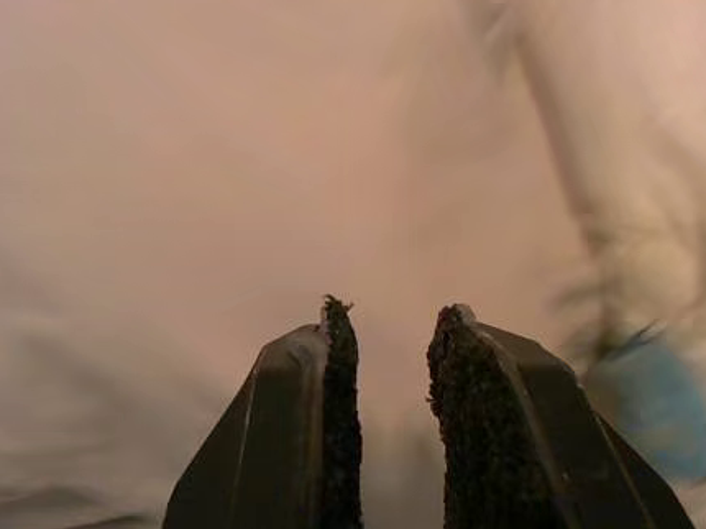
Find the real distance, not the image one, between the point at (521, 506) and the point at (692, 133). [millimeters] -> about 261 mm
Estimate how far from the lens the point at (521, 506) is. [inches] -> about 2.6 in
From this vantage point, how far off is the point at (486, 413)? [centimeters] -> about 8.0 cm
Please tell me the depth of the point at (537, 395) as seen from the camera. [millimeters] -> about 78 mm
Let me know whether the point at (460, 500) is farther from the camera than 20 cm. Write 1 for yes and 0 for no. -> 0
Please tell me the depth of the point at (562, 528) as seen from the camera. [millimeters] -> about 63 mm
